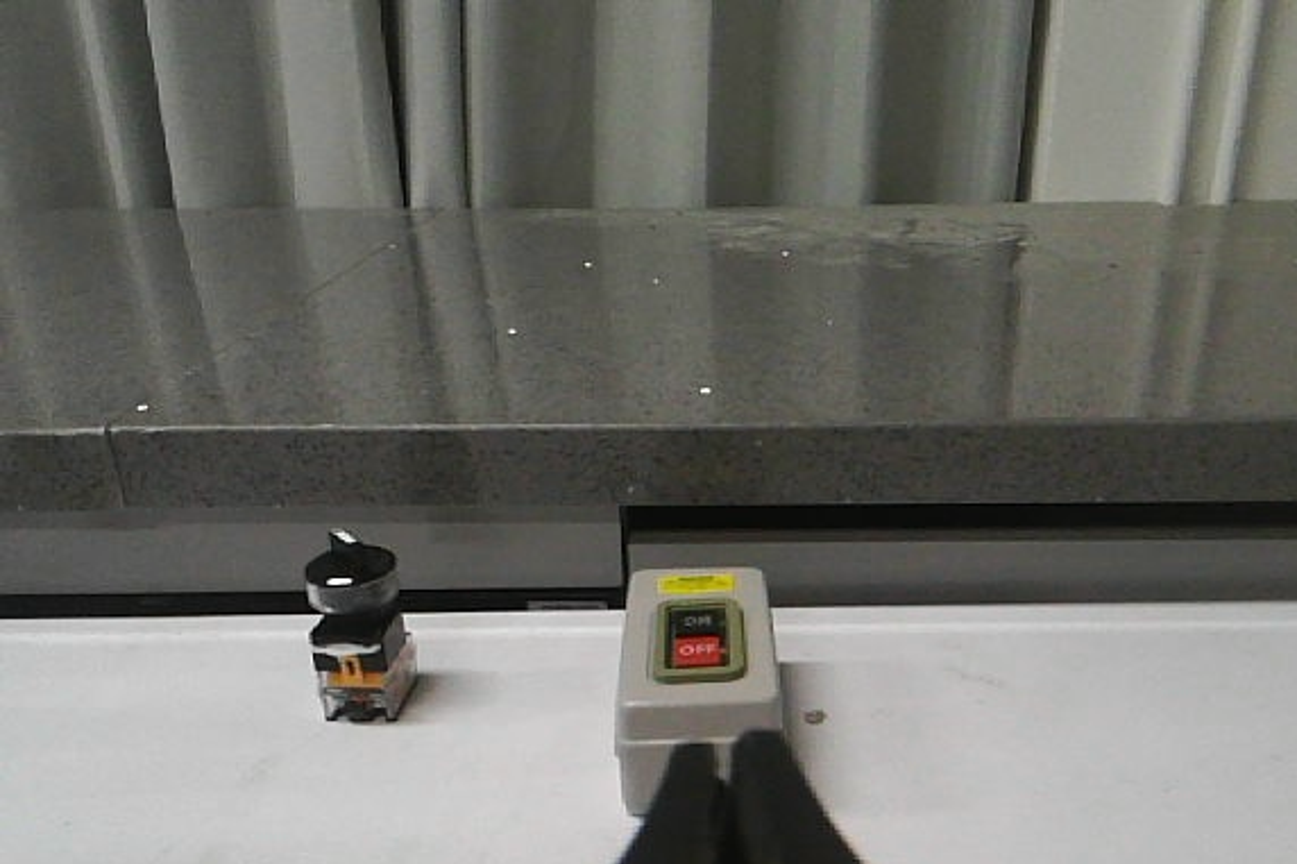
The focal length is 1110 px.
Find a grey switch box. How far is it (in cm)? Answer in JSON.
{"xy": [697, 656], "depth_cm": 41.2}
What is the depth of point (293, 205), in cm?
108.6
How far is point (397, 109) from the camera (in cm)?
104.4
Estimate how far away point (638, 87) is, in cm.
106.3
